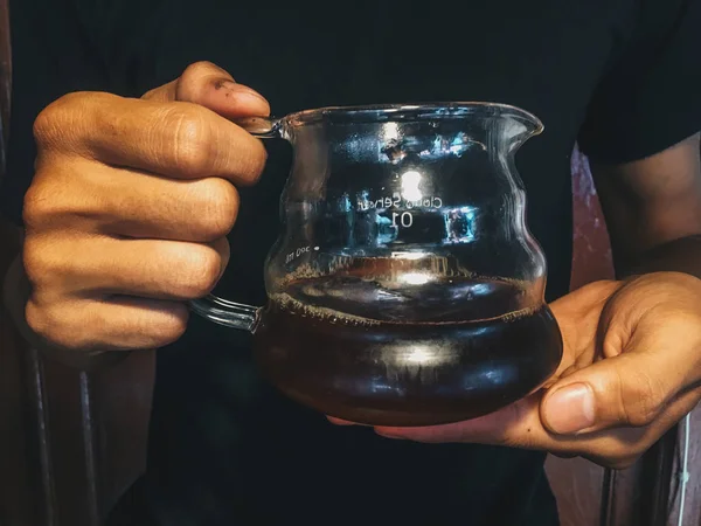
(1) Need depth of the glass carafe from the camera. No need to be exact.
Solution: approx. 352mm
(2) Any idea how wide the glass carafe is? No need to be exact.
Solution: approx. 106mm
